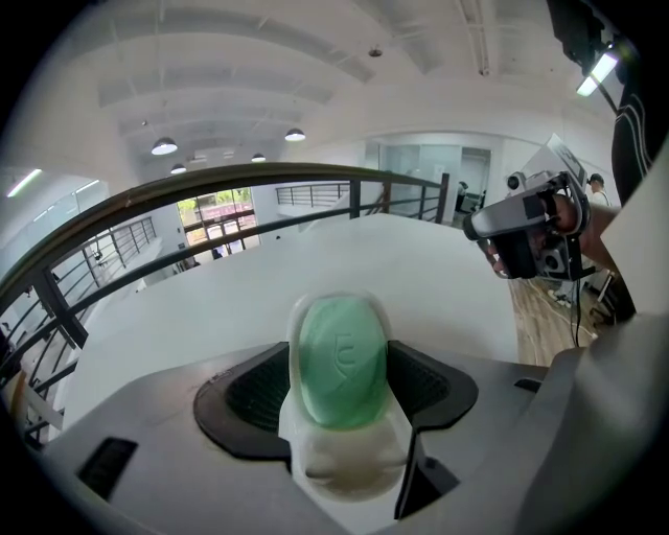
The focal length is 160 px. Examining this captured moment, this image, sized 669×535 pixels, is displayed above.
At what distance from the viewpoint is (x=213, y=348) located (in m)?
0.162

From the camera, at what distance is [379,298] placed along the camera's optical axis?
25.9 cm

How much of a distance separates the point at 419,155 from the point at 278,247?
20.267ft

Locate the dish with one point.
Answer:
(345, 472)

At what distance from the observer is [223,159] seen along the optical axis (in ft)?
14.726

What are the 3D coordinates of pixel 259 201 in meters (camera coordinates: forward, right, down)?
(6.881, -3.876, -3.240)

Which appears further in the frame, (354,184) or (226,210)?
(226,210)

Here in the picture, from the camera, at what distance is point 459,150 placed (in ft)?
11.604

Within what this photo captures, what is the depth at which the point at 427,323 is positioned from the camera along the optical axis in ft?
0.673

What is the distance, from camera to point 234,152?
481.9 centimetres

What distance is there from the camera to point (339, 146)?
174.69 inches

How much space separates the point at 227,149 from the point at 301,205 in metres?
3.757

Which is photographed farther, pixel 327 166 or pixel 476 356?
pixel 327 166

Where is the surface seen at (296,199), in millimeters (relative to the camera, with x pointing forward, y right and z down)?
(6711, -1967, -3121)

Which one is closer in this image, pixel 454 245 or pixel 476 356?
pixel 476 356

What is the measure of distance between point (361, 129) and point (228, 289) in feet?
16.957

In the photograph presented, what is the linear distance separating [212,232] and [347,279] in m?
8.749

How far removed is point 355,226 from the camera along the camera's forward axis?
67.6cm

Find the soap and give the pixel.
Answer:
(343, 361)
